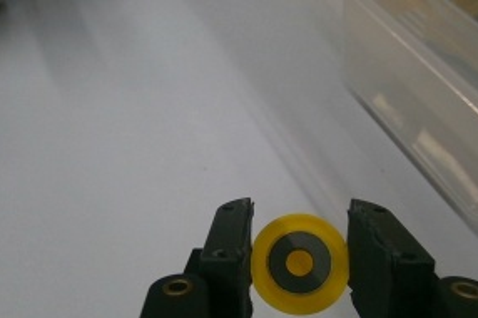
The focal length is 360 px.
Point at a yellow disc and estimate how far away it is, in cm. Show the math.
Pixel: (300, 251)
Endpoints: (300, 215), (300, 313)
Apparent span = 313 - 215 = 98 px
Physical span ≈ 2.4 cm
Distance from the camera = focal length * physical span / apparent span = 360 * 2.4 / 98 = 8.8 cm
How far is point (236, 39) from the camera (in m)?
0.27
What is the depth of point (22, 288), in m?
0.20
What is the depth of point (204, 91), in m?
0.25
